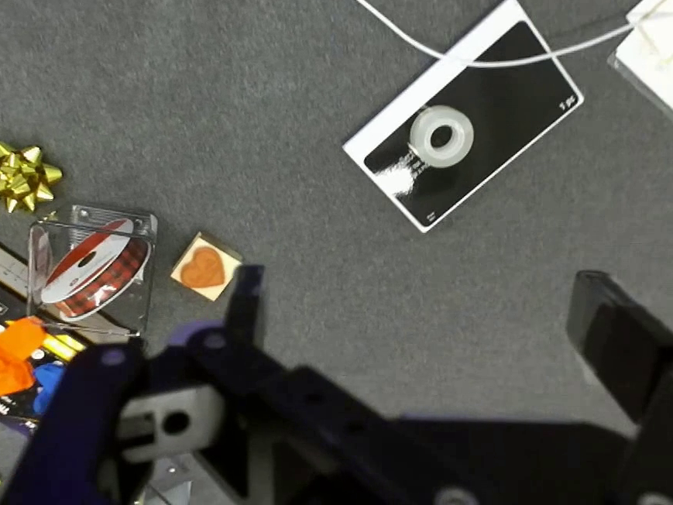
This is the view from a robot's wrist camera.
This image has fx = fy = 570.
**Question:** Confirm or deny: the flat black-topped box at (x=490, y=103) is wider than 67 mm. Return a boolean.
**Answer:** True

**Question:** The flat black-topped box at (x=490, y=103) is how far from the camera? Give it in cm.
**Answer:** Maybe 51.7 cm.

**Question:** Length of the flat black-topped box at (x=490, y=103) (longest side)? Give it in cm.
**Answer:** around 19.4 cm

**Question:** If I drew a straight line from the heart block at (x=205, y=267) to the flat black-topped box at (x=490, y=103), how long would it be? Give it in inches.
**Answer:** Straight line: 12.1 in.

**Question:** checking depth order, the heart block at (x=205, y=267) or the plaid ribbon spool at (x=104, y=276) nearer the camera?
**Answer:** I'd say the plaid ribbon spool.

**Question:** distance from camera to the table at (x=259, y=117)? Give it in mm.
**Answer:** The depth is 517 mm.

